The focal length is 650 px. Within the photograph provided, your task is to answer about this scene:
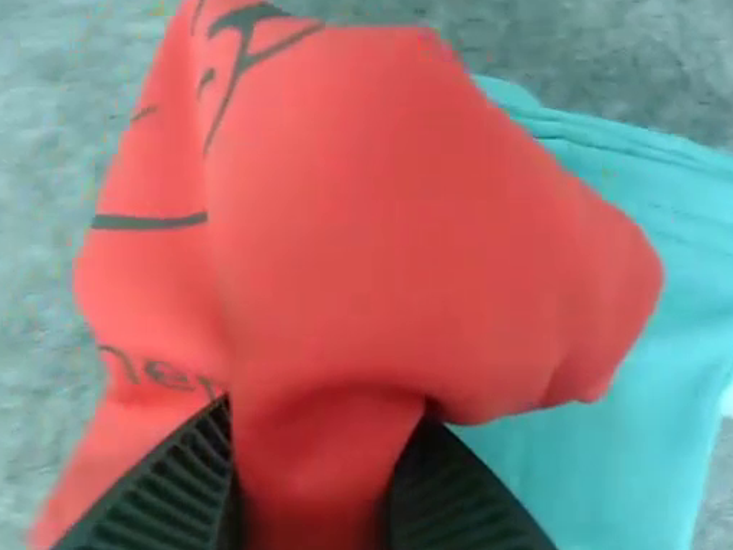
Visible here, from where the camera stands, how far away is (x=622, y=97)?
0.237m

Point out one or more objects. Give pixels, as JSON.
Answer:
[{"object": "teal shirt", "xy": [666, 380]}]

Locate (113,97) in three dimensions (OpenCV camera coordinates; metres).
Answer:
(-0.091, -0.064, 0.235)

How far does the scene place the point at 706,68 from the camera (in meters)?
0.237

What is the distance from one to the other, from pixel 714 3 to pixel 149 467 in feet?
0.802

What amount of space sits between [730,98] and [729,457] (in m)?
0.131

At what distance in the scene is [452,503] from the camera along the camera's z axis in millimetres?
95

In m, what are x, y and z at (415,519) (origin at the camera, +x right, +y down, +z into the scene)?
(0.007, 0.035, 0.093)

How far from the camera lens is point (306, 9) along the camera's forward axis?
23.6 centimetres

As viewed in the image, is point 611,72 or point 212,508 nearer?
point 212,508

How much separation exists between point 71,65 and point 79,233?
6.0 cm

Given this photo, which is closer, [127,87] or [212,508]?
[212,508]

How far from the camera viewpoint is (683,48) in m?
0.236

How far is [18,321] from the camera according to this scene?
9.32 inches

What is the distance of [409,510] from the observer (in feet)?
0.311

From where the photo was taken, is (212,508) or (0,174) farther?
(0,174)

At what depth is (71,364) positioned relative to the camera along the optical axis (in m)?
0.237
